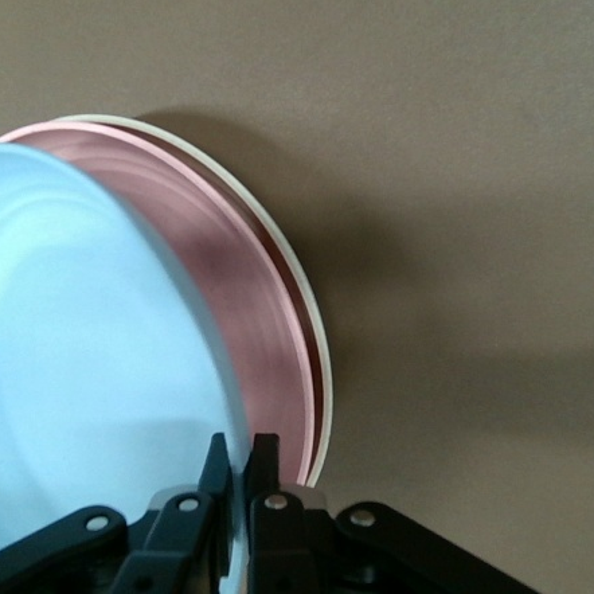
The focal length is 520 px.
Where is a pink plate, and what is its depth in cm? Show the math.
Pixel: (238, 258)
Edges: (85, 123), (330, 412)
Size in the image = sqrt((330 - 85)^2 + (412 - 123)^2) = 379 px
Physical size: about 13.5 cm
Distance = focal length * physical size / size in the image = 520 * 13.5 / 379 = 18.5 cm
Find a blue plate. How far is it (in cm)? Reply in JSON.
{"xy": [65, 375], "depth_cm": 21.1}
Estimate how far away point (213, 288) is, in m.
0.191
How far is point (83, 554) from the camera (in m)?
0.101
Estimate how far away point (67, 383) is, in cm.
21.1
